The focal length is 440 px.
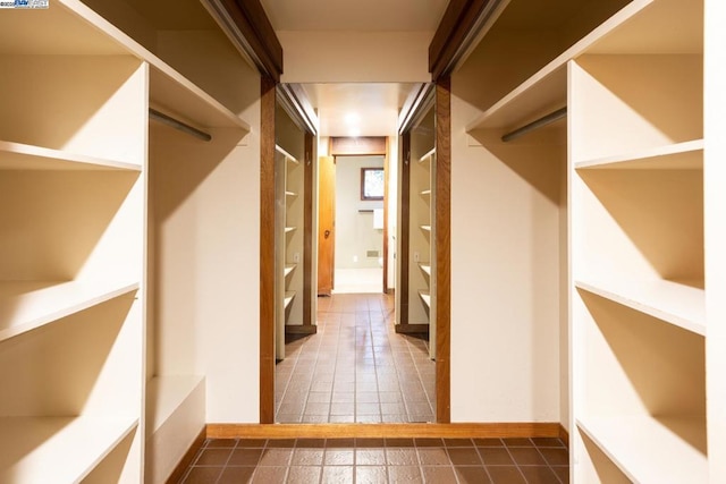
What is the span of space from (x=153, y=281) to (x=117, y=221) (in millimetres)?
1231

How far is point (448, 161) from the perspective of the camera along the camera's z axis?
2385mm

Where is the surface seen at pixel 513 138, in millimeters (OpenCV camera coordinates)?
(765, -526, 2217)

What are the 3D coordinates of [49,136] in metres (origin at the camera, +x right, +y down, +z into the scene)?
(-0.86, -0.29, 1.20)

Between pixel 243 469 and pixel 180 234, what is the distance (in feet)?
4.11

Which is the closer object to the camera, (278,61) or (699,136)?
(699,136)

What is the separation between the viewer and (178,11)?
6.99 ft

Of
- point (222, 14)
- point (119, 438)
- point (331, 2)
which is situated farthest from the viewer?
point (331, 2)

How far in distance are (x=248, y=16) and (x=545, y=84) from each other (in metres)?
1.17

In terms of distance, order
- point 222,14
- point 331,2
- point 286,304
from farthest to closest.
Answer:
point 286,304 → point 331,2 → point 222,14

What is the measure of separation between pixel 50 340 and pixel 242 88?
1.60m

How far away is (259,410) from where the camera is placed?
2402mm

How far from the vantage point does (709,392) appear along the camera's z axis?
74cm

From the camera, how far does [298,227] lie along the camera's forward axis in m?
2.78

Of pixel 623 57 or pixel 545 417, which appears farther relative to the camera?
pixel 545 417

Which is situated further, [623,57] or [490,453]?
[490,453]

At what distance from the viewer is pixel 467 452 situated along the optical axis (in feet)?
7.36

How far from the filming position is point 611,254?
1195 millimetres

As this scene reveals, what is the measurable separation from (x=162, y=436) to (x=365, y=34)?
223 cm

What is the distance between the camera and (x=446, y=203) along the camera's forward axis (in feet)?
7.84

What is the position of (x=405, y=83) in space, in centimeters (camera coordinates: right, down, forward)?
(24, -89, 243)

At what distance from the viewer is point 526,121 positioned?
2180 millimetres

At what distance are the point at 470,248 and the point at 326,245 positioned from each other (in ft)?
4.55
